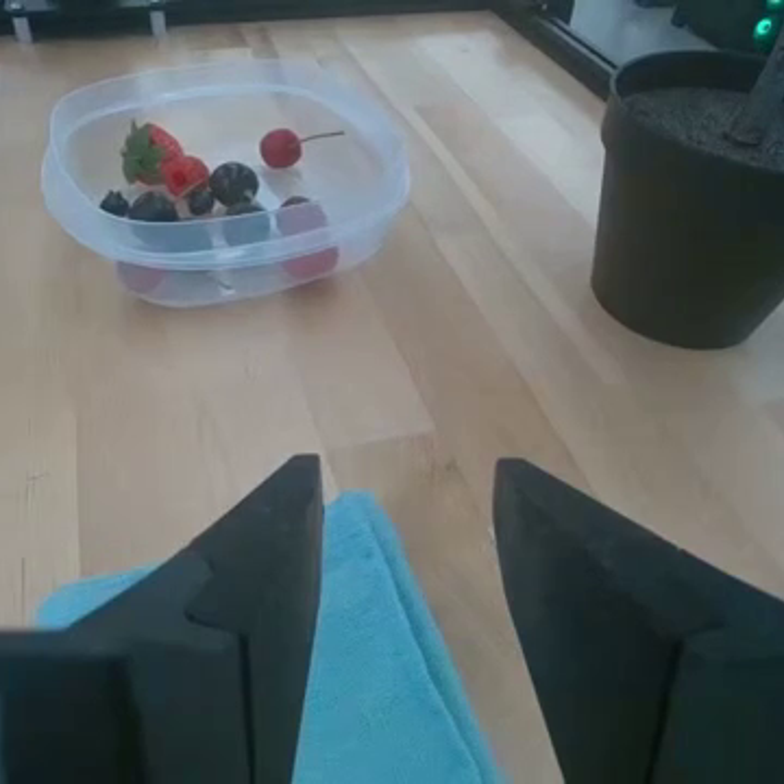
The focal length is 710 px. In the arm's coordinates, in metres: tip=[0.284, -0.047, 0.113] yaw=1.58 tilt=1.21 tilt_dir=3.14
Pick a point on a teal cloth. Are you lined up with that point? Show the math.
Teal cloth: pixel (390, 730)
Spot straight below the gripper: (372, 768)
Error right in the picture ≈ 0.005 m
Error up in the picture ≈ 0.009 m
Picture right, in the arm's axes = (cos(yaw), sin(yaw)) = (cos(1.58), sin(1.58)) = (-0.009, 1.000)
Picture up, in the arm's axes = (-sin(yaw), cos(yaw)) = (-1.000, -0.009)
Move = error right * picture right + error up * picture up = 0.005 * (-0.009, 1.000) + 0.009 * (-1.000, -0.009) = (-0.009, 0.005) m
Goal = tip + move = (0.284, -0.047) + (-0.009, 0.005) = (0.275, -0.042) m
Length of the move = sqrt((-0.009)^2 + 0.005^2) = 0.010 m
Lined up (within 0.02 m)? 0.010 < 0.02, so yes
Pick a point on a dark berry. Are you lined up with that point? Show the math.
Dark berry: pixel (231, 181)
Spot straight below the gripper: (372, 768)
Error right in the picture ≈ -0.067 m
Error up in the picture ≈ 0.283 m
Picture right, in the arm's axes = (cos(yaw), sin(yaw)) = (cos(1.58), sin(1.58)) = (-0.009, 1.000)
Picture up, in the arm's axes = (-sin(yaw), cos(yaw)) = (-1.000, -0.009)
Move = error right * picture right + error up * picture up = -0.067 * (-0.009, 1.000) + 0.283 * (-1.000, -0.009) = (-0.282, -0.070) m
Goal = tip + move = (0.284, -0.047) + (-0.282, -0.070) = (0.002, -0.117) m
Length of the move = sqrt((-0.282)^2 + (-0.070)^2) = 0.291 m
Lined up (within 0.02 m)? 0.291 >= 0.02, so no
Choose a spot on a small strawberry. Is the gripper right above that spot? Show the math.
Small strawberry: pixel (153, 149)
Spot straight below the gripper: (372, 768)
Error right in the picture ≈ -0.110 m
Error up in the picture ≈ 0.298 m
Picture right, in the arm's axes = (cos(yaw), sin(yaw)) = (cos(1.58), sin(1.58)) = (-0.009, 1.000)
Picture up, in the arm's axes = (-sin(yaw), cos(yaw)) = (-1.000, -0.009)
Move = error right * picture right + error up * picture up = -0.110 * (-0.009, 1.000) + 0.298 * (-1.000, -0.009) = (-0.297, -0.113) m
Goal = tip + move = (0.284, -0.047) + (-0.297, -0.113) = (-0.013, -0.160) m
Length of the move = sqrt((-0.297)^2 + (-0.113)^2) = 0.318 m
Lined up (within 0.02 m)? 0.318 >= 0.02, so no
